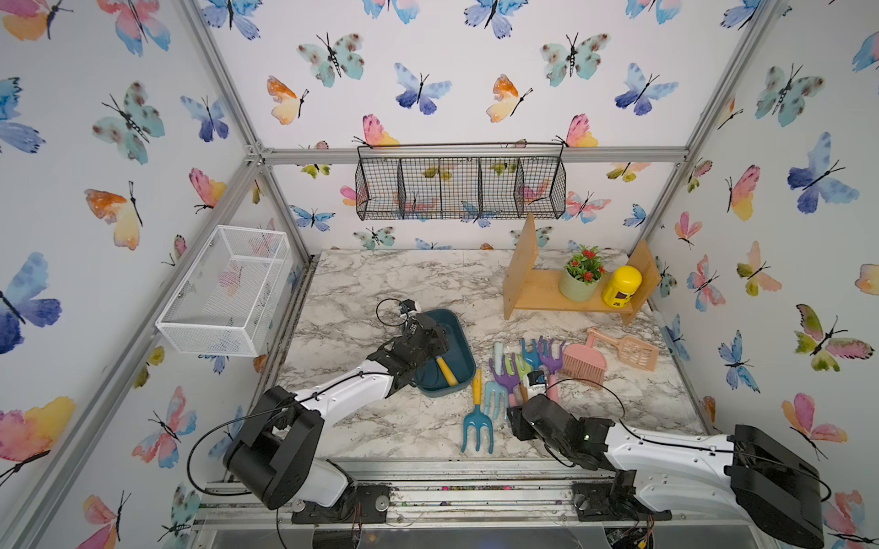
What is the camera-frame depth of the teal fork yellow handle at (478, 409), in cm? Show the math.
Edges: (478, 368), (478, 450)
True size ≈ 19.9 cm
Size in pixels = 450 − 368 = 82 px
Focal length ≈ 350 px
Distance = focal length × true size ÷ size in pixels = 350 × 19.9 ÷ 82 = 84.9 cm
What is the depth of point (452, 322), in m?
1.00
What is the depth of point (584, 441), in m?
0.62
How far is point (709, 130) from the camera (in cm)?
88.5
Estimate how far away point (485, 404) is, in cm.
88.9
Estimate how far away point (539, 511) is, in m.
0.75
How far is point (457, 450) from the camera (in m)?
0.82
